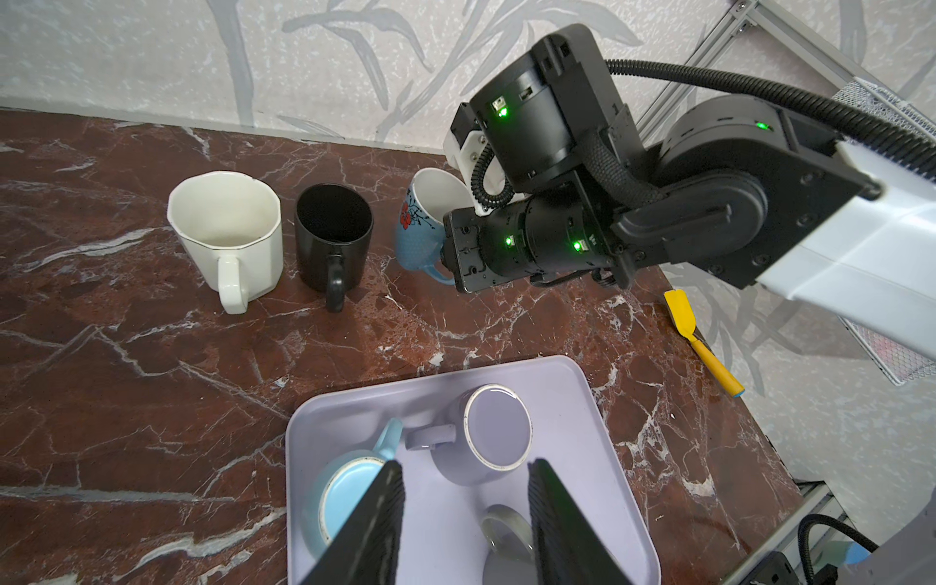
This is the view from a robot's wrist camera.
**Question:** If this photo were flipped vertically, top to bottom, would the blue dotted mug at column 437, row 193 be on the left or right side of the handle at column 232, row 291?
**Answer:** Right.

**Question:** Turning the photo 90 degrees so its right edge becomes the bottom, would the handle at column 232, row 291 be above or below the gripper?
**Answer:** Above.

